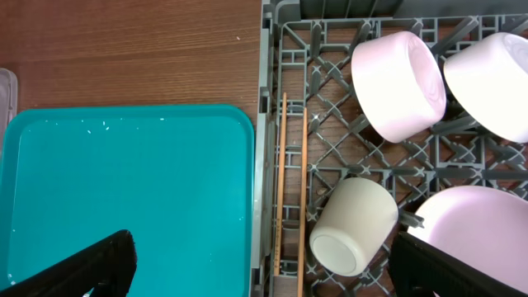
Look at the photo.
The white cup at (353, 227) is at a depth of 0.25 m.
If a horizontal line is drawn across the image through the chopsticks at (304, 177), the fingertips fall below it.
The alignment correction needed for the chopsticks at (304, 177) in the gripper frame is 0.05 m to the right and 0.11 m down.
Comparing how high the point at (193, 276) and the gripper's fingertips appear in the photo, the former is lower.
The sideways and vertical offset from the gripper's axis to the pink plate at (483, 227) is 0.21 m to the right and 0.10 m down.
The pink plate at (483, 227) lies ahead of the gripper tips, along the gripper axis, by 0.13 m.
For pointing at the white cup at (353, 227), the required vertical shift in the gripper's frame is down.
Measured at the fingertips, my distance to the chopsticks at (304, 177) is 0.26 m.
